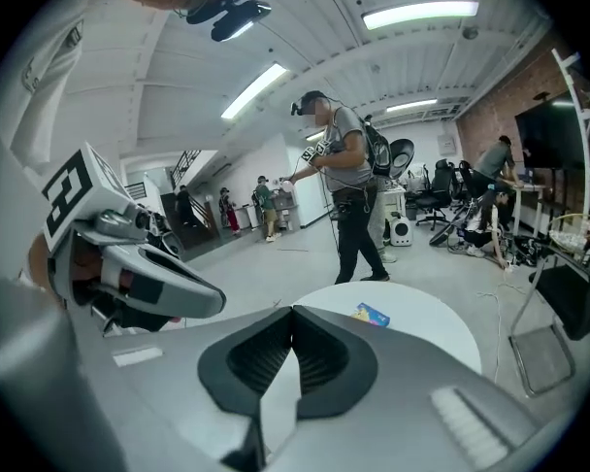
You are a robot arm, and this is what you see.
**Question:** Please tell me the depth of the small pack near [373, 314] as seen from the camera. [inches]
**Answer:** 12.1in.

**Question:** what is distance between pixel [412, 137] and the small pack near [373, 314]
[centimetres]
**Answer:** 545.0cm.

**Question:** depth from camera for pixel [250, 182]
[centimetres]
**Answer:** 440.2cm.

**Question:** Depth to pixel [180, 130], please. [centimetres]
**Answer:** 203.9cm.

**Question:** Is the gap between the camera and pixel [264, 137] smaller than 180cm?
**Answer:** Nope.

